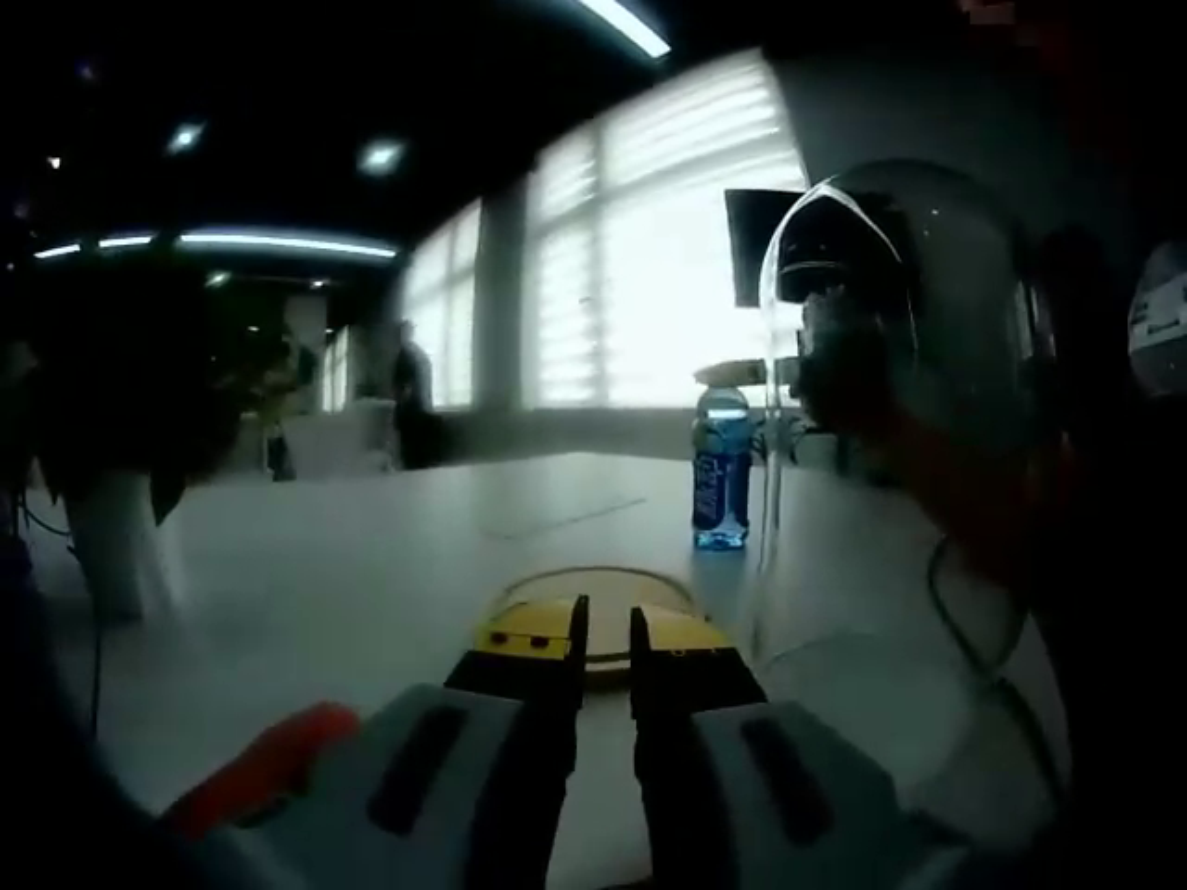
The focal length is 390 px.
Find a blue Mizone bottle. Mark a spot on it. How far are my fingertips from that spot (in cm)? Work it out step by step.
Where the fingertips would meet: at (595, 582), depth ≈ 12.4 cm
Blue Mizone bottle: at (724, 431), depth ≈ 43.8 cm
Ahead = object depth − fingertip depth = 43.8 − 12.4 = 31.4 cm
Right of the fingertips ≈ 14.2 cm
Down from the fingertips ≈ -5.1 cm
Distance = √(ahead² + right² + down²) = √(31.4² + 14.2² + (-5.1)²) = 34.8 cm
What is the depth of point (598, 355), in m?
2.11
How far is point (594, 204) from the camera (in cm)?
206.0
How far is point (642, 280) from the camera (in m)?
1.88
